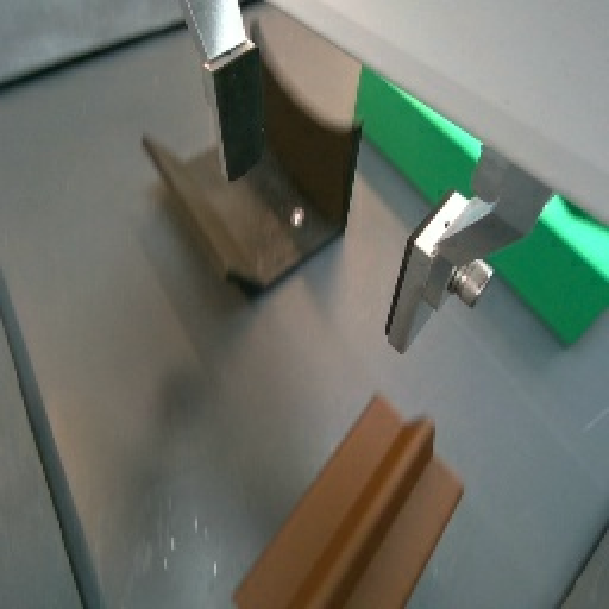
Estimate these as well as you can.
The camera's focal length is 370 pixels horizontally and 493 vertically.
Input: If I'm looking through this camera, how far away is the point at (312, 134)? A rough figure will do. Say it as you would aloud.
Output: Twenty-seven centimetres.
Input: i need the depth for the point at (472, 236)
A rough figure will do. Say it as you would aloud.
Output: Ten centimetres.
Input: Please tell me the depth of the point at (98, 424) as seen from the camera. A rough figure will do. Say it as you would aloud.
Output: Twenty-one centimetres.
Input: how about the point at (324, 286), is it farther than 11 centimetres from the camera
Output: Yes.
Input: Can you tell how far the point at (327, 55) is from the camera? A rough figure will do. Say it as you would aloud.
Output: Forty-one centimetres.
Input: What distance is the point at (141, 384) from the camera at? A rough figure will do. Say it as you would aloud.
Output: Twenty-three centimetres.
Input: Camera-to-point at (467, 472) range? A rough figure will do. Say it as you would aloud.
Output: Twenty-one centimetres.
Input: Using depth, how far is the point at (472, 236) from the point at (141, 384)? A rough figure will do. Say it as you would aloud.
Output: Twenty centimetres.
